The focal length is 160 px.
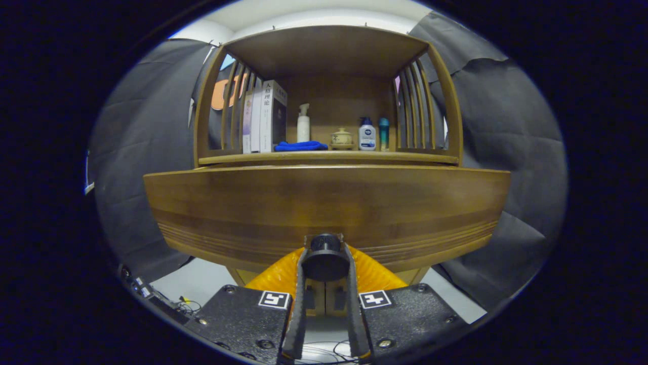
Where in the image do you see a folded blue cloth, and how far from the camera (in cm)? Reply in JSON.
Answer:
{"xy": [301, 146], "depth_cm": 44.2}

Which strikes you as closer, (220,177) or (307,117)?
(220,177)

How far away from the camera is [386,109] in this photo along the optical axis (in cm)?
53.2

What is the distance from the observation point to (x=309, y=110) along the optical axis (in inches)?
21.25

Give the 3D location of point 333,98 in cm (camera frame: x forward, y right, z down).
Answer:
(52.6, 2.0, -37.1)

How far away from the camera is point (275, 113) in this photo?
433 mm

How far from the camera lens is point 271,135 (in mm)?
422

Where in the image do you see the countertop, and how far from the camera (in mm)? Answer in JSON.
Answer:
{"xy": [329, 156], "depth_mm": 243}

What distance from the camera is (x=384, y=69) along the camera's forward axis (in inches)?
16.29

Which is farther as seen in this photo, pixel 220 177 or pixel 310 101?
pixel 310 101

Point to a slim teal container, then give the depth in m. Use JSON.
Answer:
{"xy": [384, 134], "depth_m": 0.540}

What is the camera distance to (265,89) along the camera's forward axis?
375mm

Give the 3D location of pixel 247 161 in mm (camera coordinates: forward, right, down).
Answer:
(249, -137, -46)

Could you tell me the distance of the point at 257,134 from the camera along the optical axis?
417 millimetres

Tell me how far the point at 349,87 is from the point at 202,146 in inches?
21.39

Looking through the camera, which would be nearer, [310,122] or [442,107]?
[310,122]

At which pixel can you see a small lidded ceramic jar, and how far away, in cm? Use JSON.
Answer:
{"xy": [341, 138], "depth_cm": 49.6}

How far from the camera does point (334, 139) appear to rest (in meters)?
0.51

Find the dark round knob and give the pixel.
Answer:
(324,244)

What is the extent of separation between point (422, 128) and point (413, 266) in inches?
15.32

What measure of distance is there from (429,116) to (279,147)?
0.42 meters

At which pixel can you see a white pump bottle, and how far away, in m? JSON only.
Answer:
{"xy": [303, 123], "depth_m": 0.515}

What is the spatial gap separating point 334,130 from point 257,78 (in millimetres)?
394
